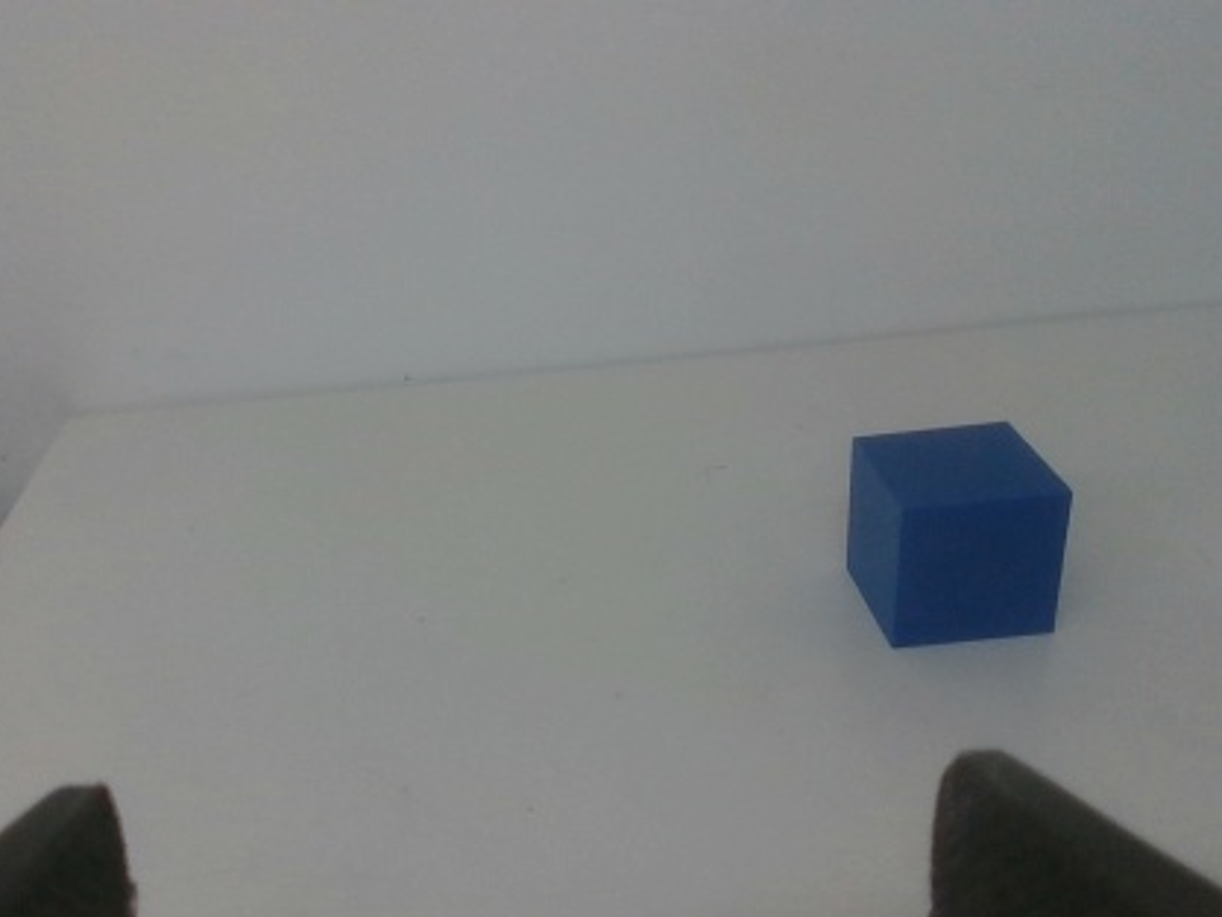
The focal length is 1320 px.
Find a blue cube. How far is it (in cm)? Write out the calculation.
Position in the image: (956, 493)
Edges: (849, 544), (1068, 524)
Span in the image = sqrt((1068 - 849)^2 + (544 - 524)^2) = 220 px
Physical span ≈ 6.7 cm
Depth = focal length * physical span / span in the image = 1320 * 6.7 / 220 = 40.2 cm
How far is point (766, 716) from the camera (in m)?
0.383
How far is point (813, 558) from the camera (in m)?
0.457
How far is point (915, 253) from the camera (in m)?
0.601
